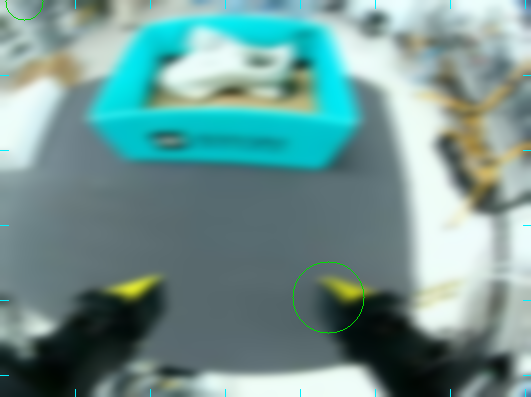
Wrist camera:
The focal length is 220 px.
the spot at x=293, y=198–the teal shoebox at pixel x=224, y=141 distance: 16.0 cm.
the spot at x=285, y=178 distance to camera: 41.1 cm.
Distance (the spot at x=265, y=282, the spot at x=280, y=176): 19.3 cm.
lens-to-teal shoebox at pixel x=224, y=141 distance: 33.1 cm.
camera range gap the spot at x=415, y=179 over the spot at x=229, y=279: 98.9 cm.
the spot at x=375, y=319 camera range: 6.9 cm.
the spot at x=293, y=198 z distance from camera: 40.2 cm.
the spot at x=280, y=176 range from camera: 41.1 cm.
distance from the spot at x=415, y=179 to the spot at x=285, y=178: 142.5 cm.
